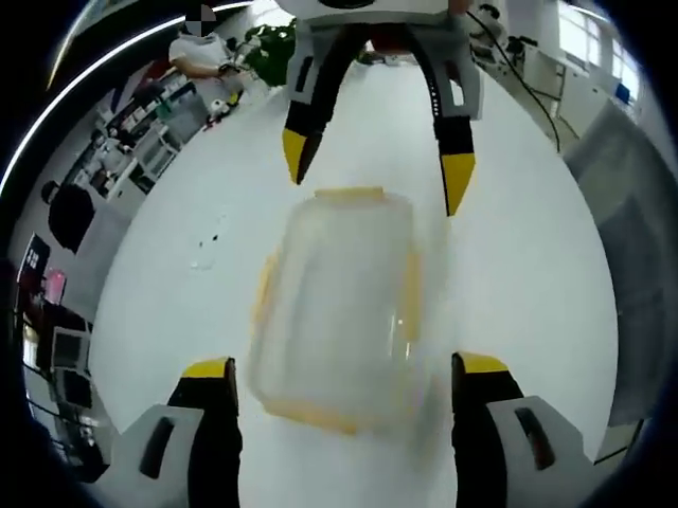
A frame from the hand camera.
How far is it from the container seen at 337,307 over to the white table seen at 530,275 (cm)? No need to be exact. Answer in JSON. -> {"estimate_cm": 21}
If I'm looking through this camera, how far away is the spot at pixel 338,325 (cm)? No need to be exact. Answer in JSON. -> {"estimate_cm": 21}
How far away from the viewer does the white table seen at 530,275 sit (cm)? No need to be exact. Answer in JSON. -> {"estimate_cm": 18}
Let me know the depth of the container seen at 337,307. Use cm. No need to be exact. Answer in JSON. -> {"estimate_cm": 22}
